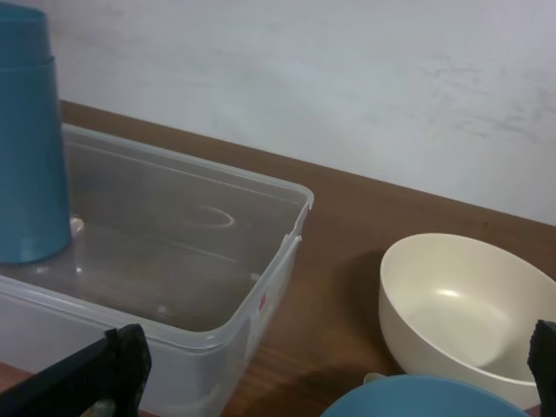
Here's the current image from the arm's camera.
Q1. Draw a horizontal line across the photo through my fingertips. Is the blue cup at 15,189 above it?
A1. yes

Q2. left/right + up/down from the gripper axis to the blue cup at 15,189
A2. left by 24.8 centimeters, down by 3.7 centimeters

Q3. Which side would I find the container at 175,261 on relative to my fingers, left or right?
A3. left

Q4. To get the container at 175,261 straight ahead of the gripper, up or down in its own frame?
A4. down

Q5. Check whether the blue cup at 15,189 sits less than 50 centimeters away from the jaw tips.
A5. yes

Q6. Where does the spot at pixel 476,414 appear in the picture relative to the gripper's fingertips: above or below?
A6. below

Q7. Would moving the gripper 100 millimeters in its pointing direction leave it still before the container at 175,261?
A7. yes

